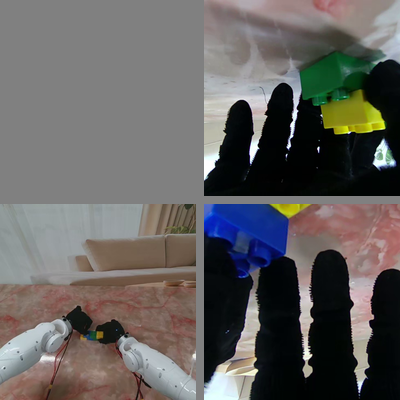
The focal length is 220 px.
Question: How far away from the viewer does the blue brick @ column 238, row 219 sit in cm? Tell me briefly.
Answer: About 8.7 cm.

Question: Between the point at column 272, row 229 and the point at column 363, row 301, what's closest to the camera? Tell me briefly.
Answer: The point at column 272, row 229 is in front.

Question: Of the point at column 206, row 210 and the point at column 353, row 317, which sits deeper in the scene? Tell me briefly.
Answer: The point at column 353, row 317 lies farther out.

Question: From the camera's point of view, is the point at column 326, row 212 more than 10 cm away?
Answer: Yes.

Question: How far into the scene is the point at column 275, row 228, counting from the camera in cm? Tell me briefly.
Answer: Roughly 10.0 cm.

Question: How much distance separates the camera from the point at column 215, row 393 in cm? Tell me briefly.
Answer: That's 81.5 cm.

Question: Measure the point at column 363, row 301 to the blue brick @ column 238, row 219, straight line. Give it in cm. Tell me briefly.
Answer: They're about 21.1 cm apart.

